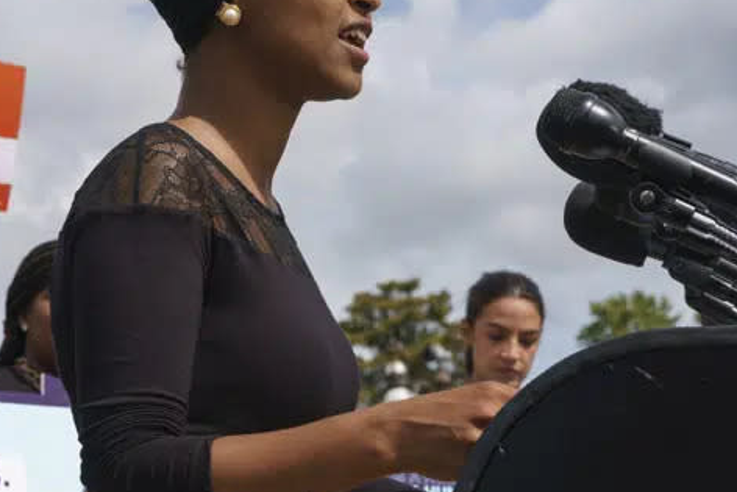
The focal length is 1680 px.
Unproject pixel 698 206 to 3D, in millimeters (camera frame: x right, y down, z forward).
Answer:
(373, -44, 1938)

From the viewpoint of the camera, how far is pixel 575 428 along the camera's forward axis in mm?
1555

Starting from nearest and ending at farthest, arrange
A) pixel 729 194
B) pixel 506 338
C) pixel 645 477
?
pixel 645 477, pixel 729 194, pixel 506 338

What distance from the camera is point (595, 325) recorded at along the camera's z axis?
6499 cm

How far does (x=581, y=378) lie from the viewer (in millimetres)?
1549

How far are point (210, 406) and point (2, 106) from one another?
552 centimetres

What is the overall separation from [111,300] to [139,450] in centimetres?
18

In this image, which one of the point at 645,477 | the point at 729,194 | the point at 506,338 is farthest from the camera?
the point at 506,338

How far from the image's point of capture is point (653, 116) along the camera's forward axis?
200cm

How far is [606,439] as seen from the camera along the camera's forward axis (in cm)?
155

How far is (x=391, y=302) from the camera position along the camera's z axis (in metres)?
67.9

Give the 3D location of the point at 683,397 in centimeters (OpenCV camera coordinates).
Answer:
(28, 14, 153)

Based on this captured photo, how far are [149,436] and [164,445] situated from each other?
0.10 feet

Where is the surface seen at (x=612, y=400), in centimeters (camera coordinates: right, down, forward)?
(22, 14, 155)

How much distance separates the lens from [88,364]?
183cm

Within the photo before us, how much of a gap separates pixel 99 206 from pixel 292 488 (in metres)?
0.41

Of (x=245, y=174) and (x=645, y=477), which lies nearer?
(x=645, y=477)

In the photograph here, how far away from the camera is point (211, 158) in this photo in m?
2.01

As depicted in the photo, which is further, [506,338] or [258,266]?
[506,338]

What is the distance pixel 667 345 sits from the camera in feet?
5.01

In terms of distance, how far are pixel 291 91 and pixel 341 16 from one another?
4.5 inches

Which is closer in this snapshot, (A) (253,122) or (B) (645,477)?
(B) (645,477)

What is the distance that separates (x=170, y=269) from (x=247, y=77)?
377 millimetres
